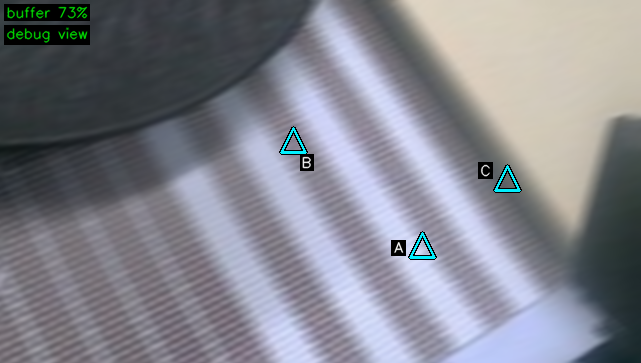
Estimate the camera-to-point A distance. 21.2 centimetres.
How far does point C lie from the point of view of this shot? 23.2 centimetres.
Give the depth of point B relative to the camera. 21.3 centimetres.
